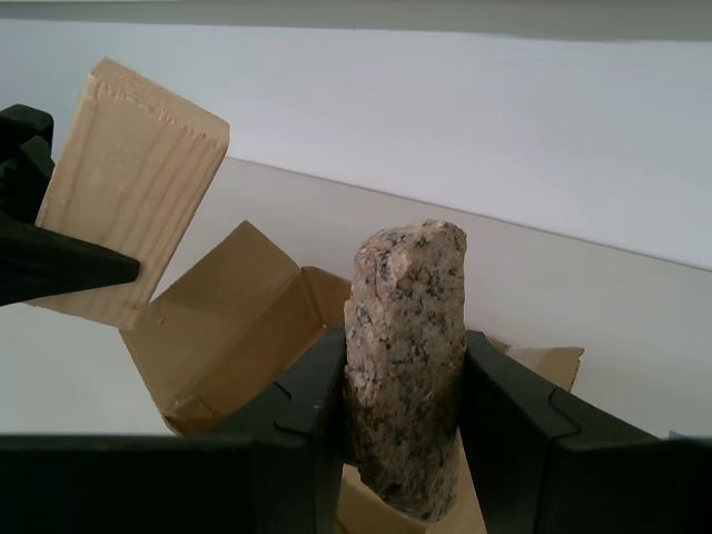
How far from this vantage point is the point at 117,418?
482mm

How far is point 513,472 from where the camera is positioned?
68 mm

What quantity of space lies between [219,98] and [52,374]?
48.5 cm

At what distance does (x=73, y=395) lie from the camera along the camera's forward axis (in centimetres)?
51.4

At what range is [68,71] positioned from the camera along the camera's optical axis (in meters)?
0.92

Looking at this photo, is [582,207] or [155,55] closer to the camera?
[582,207]

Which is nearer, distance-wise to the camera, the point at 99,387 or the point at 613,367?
the point at 613,367

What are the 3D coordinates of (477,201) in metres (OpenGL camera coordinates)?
(0.159, 0.093, -0.601)

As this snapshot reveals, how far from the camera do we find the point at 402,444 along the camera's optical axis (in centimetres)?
8.6

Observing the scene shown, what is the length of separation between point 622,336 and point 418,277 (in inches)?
18.09

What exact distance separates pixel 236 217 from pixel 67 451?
708 millimetres

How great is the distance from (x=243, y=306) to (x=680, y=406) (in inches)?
16.42

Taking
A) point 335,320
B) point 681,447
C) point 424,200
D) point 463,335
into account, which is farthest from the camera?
point 424,200

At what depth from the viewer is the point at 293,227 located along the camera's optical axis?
0.67 metres

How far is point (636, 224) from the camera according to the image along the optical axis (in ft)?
1.64

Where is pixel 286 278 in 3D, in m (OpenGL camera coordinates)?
(-0.079, -0.010, -0.444)

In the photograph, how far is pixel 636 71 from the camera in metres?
0.40

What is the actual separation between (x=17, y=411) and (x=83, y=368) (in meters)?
0.08

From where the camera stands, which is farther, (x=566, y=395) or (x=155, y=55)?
(x=155, y=55)

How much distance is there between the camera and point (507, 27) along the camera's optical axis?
1.399 ft

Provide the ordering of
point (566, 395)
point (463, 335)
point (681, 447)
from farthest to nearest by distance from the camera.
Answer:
1. point (463, 335)
2. point (566, 395)
3. point (681, 447)

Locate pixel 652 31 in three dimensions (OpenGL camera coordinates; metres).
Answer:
(0.251, 0.206, -0.372)

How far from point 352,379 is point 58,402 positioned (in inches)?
22.74
